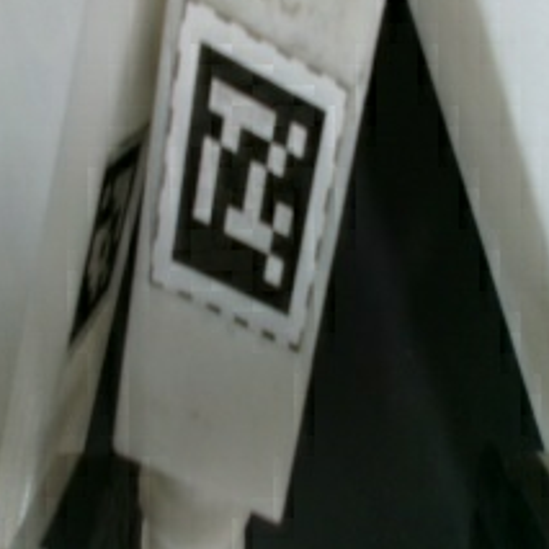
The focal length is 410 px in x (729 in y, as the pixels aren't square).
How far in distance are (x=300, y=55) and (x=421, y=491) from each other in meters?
0.077

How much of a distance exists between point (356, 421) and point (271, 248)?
0.160 ft

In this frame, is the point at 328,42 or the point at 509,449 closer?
the point at 328,42

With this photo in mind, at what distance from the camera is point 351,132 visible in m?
0.065

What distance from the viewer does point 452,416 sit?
0.341 ft

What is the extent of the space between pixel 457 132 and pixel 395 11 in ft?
0.067

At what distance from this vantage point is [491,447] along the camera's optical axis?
0.347 ft

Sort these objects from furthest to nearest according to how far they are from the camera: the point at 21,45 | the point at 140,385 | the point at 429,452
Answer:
the point at 429,452, the point at 21,45, the point at 140,385

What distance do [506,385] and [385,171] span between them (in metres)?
0.046

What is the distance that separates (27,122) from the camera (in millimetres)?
86

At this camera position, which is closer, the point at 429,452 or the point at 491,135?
the point at 491,135

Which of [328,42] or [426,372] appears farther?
[426,372]

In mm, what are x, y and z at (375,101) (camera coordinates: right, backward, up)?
(22, -89, 21)

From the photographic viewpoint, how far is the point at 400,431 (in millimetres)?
105

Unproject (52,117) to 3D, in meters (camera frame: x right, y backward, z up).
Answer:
(-0.046, -0.085, 0.018)

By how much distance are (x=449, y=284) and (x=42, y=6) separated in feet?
0.313

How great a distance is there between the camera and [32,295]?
91 mm

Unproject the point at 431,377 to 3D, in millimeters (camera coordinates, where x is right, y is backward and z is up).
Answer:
(39, -102, -15)

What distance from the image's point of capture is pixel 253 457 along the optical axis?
0.213 ft

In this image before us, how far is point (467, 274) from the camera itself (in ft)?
0.321

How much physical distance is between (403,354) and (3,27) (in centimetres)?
9.7

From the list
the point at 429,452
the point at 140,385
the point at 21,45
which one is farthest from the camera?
the point at 429,452

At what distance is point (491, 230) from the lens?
0.094 meters
